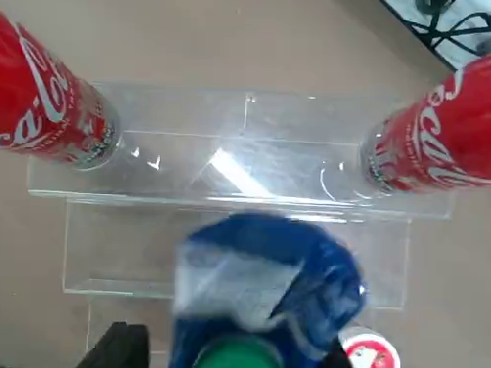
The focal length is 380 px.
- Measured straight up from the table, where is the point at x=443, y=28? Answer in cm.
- 0.0 centimetres
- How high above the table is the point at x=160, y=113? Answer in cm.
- 15.8 centimetres
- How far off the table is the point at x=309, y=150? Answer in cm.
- 15.5 centimetres
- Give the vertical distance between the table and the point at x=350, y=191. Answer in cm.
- 15.3 centimetres
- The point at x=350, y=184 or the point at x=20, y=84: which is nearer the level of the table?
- the point at x=350, y=184
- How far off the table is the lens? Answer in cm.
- 40.4 centimetres
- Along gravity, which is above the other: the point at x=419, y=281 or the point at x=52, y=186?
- the point at x=52, y=186
